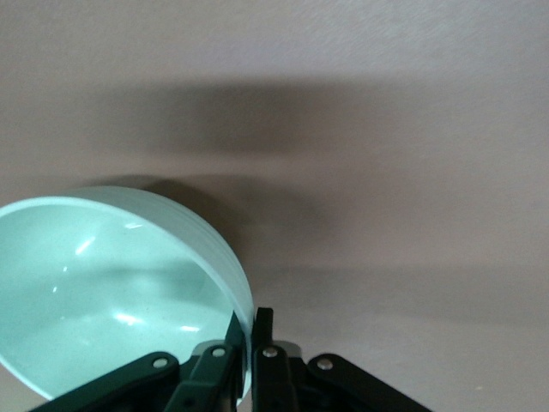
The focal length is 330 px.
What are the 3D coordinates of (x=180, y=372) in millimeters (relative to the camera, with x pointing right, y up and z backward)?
(-33, -56, -112)

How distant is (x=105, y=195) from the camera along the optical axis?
0.131 metres

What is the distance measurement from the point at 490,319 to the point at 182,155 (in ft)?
0.604

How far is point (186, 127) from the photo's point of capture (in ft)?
0.520

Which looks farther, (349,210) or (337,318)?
(337,318)

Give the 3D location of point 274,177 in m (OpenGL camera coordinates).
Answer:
(-0.001, 0.015, -0.162)

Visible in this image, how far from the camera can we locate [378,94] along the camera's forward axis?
140mm

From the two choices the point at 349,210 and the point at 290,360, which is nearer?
the point at 290,360

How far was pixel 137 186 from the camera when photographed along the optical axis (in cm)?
17.6

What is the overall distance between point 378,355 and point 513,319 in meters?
0.075

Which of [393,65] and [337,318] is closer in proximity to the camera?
[393,65]

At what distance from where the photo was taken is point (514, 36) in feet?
0.411

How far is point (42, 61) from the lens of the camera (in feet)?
0.510

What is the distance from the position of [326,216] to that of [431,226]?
0.051m

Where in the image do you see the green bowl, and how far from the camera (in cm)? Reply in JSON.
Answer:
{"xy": [111, 283], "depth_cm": 18.6}

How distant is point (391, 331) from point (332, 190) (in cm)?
9.4

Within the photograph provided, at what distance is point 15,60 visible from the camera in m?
0.157

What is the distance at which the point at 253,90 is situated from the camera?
0.147 meters
